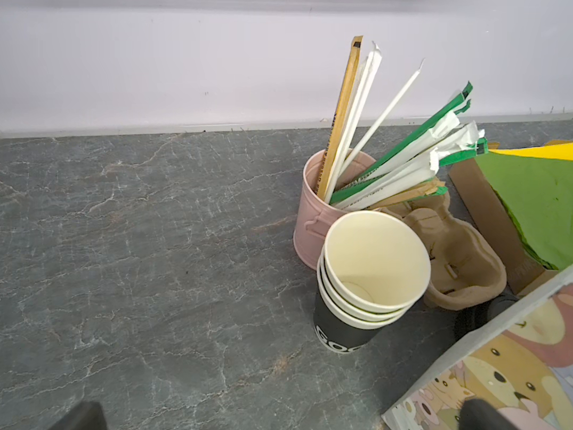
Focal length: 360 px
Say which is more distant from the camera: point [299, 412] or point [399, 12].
Point [399, 12] lies farther out.

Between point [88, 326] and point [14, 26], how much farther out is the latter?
Approximately 7.9cm.

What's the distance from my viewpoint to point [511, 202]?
The depth is 47.1cm.

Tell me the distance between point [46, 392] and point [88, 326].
That's roughly 6.7cm.

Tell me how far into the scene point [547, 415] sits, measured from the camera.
The depth is 18.6cm.

